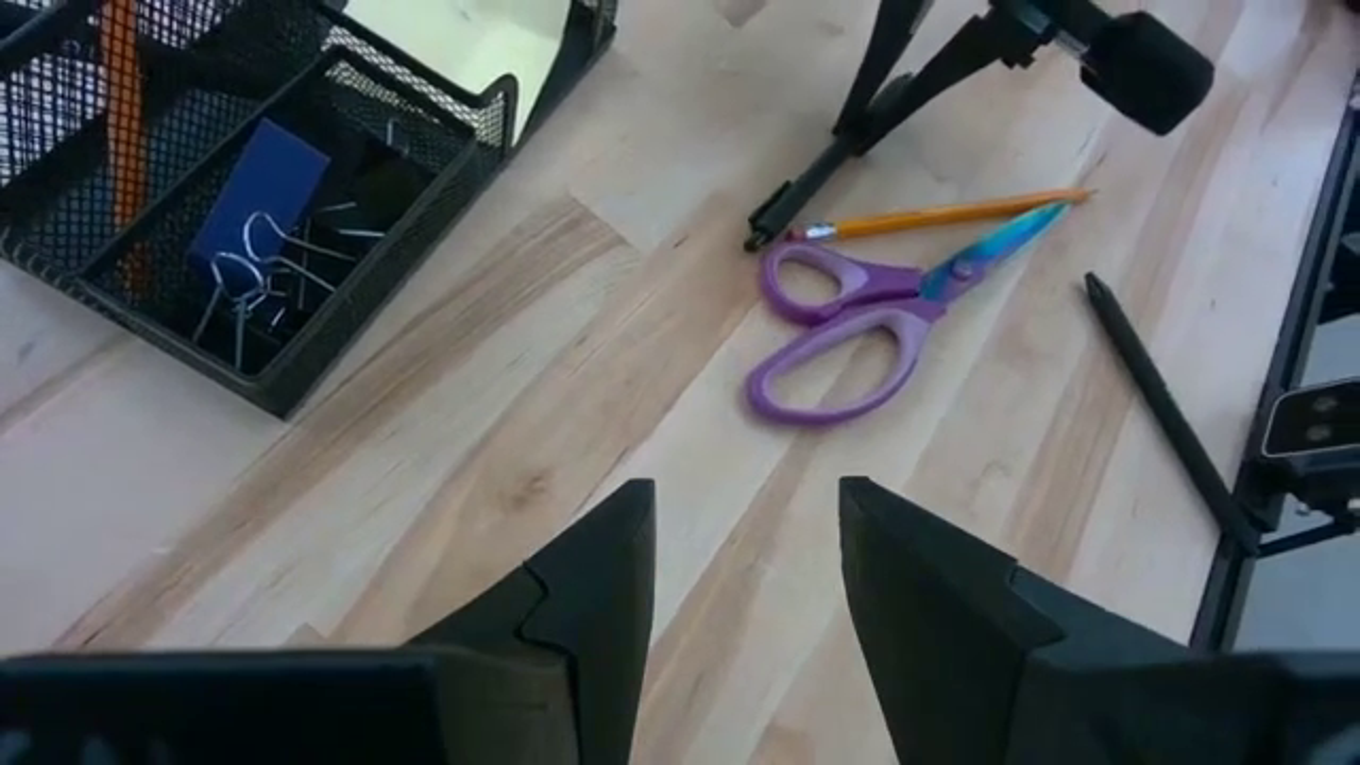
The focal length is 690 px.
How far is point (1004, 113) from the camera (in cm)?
35.7
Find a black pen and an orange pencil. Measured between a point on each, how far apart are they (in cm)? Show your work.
Black pen: at (1229, 517), depth ≈ 30.5 cm
Orange pencil: at (999, 209), depth ≈ 32.9 cm
Gap across the image ≈ 17.1 cm
Depth gap = 32.9 - 30.5 = 2.4 cm
Distance = √(gap across the image² + depth gap²) = √(17.1² + 2.4²) = 17.3 cm
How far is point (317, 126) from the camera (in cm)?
21.0
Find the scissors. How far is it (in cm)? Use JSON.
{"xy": [895, 298], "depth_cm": 29.0}
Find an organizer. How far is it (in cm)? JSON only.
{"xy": [251, 62], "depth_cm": 21.2}
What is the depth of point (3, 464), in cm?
18.7
